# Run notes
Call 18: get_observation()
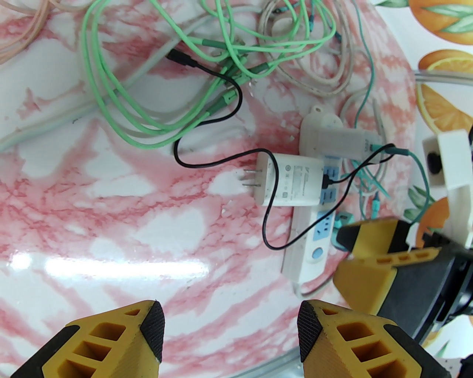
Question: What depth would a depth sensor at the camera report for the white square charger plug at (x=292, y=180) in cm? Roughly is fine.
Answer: 21 cm

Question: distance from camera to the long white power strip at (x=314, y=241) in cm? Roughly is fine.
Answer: 26 cm

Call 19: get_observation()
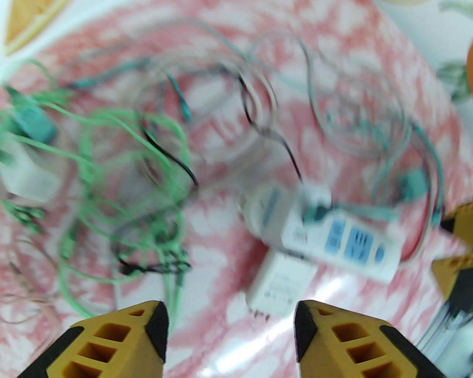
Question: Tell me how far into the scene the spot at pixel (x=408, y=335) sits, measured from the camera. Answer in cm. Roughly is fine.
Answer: 24 cm

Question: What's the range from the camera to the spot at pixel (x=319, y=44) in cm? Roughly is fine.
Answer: 31 cm

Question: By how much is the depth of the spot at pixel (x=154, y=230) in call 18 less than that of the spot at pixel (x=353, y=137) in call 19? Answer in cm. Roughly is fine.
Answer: 10 cm

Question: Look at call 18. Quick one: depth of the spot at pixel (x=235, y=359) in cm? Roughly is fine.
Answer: 27 cm

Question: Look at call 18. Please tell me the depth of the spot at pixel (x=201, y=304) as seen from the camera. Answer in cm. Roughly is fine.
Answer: 22 cm

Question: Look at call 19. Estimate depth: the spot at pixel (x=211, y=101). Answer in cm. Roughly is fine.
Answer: 26 cm

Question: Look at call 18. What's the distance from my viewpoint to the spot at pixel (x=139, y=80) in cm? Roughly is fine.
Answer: 15 cm

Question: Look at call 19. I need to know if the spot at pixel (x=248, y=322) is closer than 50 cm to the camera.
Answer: yep

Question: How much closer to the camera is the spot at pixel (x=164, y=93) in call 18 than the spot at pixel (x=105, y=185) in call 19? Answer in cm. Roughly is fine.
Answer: 6 cm

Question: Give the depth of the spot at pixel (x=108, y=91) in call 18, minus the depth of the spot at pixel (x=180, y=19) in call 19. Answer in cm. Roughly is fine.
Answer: -15 cm

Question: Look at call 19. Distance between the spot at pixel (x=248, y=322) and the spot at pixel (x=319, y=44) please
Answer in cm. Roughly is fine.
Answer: 38 cm

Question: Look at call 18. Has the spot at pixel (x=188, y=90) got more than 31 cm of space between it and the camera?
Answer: nope

